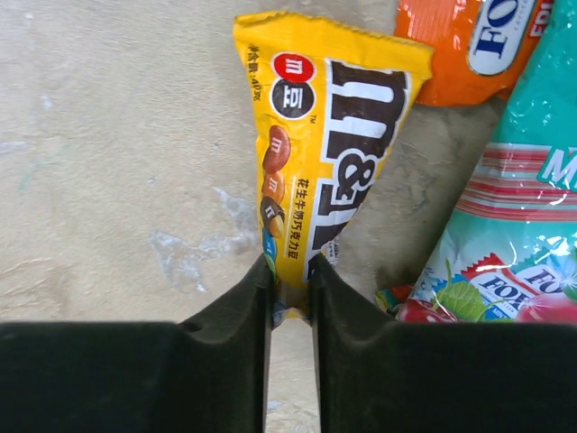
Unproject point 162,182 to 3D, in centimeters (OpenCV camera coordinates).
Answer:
(-5.5, -1.6, 14.8)

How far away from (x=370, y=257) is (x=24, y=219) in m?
0.16

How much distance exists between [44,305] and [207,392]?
0.17 meters

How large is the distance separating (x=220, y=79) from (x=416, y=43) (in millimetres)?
70

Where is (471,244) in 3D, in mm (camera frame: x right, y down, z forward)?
(62, 8, 123)

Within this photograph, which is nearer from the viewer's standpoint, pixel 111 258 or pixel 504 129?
pixel 504 129

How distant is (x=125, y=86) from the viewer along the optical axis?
0.13 m

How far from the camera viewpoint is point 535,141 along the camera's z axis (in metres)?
0.11

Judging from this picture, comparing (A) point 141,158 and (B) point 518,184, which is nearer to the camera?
(B) point 518,184

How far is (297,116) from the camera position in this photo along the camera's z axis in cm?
10.4

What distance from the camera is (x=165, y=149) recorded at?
5.58 inches

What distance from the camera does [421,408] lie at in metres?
0.03

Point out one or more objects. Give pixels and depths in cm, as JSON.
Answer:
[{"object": "yellow packet", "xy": [329, 126], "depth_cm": 10.5}]

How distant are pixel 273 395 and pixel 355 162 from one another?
16.2 centimetres

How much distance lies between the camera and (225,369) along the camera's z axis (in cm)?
5.2

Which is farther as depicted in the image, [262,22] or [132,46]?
[132,46]

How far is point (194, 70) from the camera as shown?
129 millimetres

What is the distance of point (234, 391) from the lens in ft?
0.20
